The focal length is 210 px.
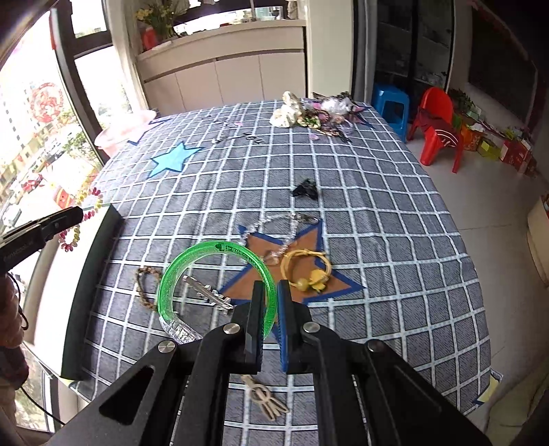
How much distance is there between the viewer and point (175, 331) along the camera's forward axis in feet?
0.396

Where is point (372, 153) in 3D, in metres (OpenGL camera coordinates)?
(0.201, 0.157, -0.353)

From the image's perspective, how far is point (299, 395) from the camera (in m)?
0.151

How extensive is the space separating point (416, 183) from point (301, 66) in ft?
4.081

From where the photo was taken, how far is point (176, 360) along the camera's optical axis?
0.206ft

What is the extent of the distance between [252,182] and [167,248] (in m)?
0.158

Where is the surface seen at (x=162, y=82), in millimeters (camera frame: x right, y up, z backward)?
(-738, 1061, -1046)

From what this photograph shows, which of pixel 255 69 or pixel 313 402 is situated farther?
pixel 255 69

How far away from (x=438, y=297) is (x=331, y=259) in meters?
0.147

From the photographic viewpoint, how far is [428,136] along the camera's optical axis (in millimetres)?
1053

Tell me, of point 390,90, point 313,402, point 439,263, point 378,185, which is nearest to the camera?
point 313,402

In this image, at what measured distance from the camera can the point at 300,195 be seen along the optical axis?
292 millimetres

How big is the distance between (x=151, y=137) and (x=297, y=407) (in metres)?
0.663

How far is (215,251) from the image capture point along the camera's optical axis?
14.0cm

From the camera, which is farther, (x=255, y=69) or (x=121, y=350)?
(x=255, y=69)

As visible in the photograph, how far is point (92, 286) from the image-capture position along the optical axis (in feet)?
0.730

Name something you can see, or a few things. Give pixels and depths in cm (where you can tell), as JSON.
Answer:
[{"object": "metal hair clip", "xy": [209, 293], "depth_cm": 21.3}, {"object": "green bangle", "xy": [192, 264]}, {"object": "yellow cord bracelet", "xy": [309, 271]}, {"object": "black clip", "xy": [305, 189], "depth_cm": 28.0}, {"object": "clear bead bracelet", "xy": [275, 237]}, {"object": "brown braided bracelet", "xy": [146, 288]}]

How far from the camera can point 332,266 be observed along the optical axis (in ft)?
0.742
